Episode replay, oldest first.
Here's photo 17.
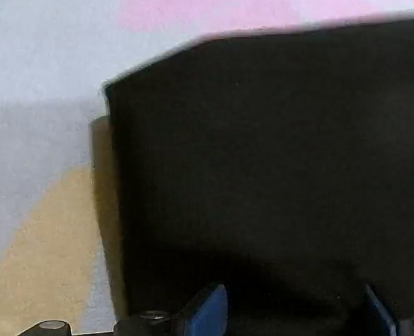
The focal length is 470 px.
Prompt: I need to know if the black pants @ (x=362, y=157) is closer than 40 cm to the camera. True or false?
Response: True.

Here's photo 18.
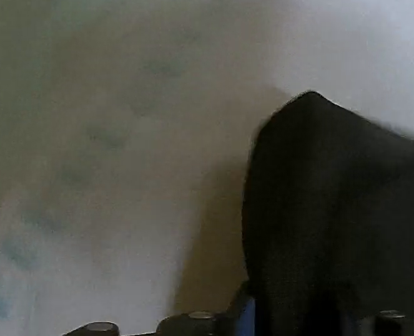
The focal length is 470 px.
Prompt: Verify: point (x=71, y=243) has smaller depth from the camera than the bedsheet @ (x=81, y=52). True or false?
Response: True.

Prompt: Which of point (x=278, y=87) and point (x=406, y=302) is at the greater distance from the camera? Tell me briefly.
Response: Point (x=278, y=87) is the more distant one.

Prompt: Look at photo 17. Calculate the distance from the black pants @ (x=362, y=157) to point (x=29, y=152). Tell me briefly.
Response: About 16 cm, straight-line.

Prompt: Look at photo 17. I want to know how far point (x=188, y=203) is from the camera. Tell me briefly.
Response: Point (x=188, y=203) sits about 17 cm away.

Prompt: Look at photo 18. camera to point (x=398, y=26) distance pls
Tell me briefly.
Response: 25 cm or so.

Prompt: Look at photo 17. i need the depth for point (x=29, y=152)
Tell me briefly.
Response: 22 cm.

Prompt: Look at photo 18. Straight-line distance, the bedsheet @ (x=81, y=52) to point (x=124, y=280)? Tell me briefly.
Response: approx 13 cm

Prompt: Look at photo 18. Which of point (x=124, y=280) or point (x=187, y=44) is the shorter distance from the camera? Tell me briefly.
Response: Point (x=124, y=280) is closer.

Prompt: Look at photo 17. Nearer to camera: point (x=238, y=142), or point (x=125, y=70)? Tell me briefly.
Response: Point (x=238, y=142) sits closer.

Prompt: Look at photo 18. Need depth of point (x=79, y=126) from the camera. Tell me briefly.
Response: 22 cm.

